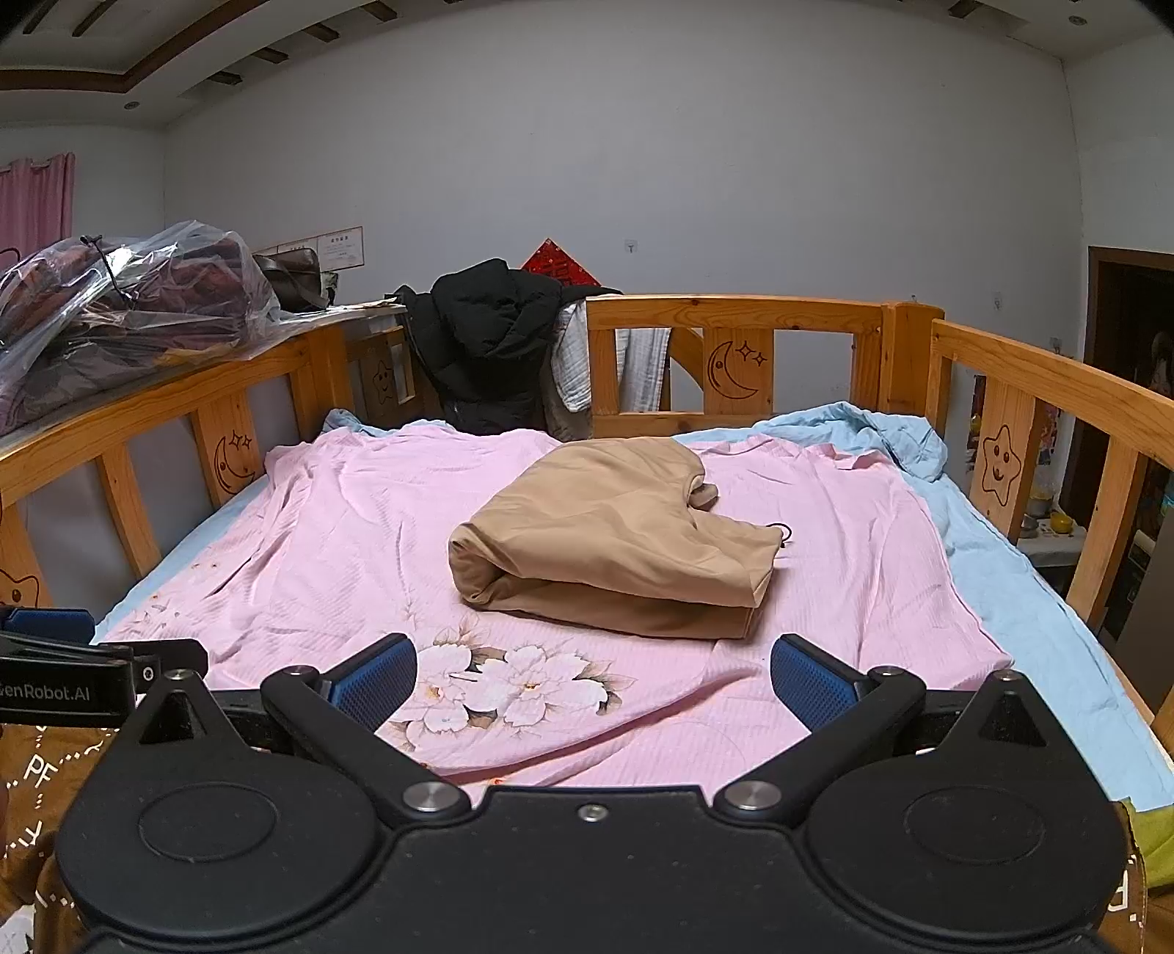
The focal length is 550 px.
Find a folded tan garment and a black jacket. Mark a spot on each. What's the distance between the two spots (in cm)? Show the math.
Folded tan garment: at (616, 557), depth ≈ 43.2 cm
Black jacket: at (491, 344), depth ≈ 112.3 cm
Difference in the image plane ≈ 44.7 cm
Depth difference = 112.3 − 43.2 = 69.1 cm
Straight-line distance = √(difference in the image plane² + depth difference²) = √(44.7² + 69.1²) = 82.3 cm
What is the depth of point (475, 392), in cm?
119.7
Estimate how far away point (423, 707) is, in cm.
36.6
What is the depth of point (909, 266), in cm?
203.0
